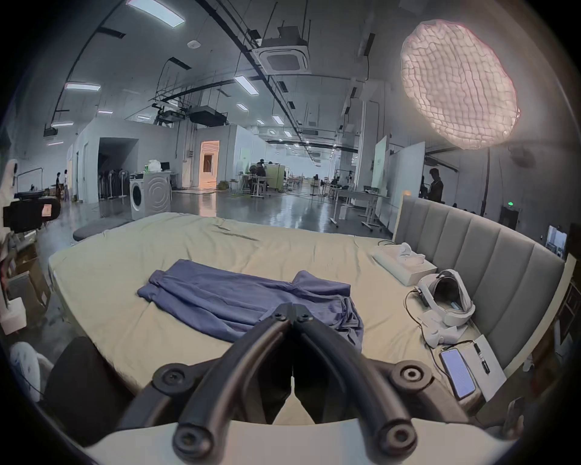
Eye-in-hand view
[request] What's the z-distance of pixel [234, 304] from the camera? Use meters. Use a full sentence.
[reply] Pixel [234, 304] sits 0.440 meters from the camera.
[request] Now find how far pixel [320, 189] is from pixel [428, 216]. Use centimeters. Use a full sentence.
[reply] The direct distance between pixel [428, 216] and pixel [320, 189] works out to 649.1 centimeters.
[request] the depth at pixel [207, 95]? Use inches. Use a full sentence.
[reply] From where the picture was taken, pixel [207, 95] is about 208.1 inches away.
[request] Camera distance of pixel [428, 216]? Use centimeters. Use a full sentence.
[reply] Pixel [428, 216] sits 74.2 centimeters from the camera.
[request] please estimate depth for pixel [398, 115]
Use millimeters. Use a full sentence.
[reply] From the lens, pixel [398, 115] is about 4856 millimeters away.
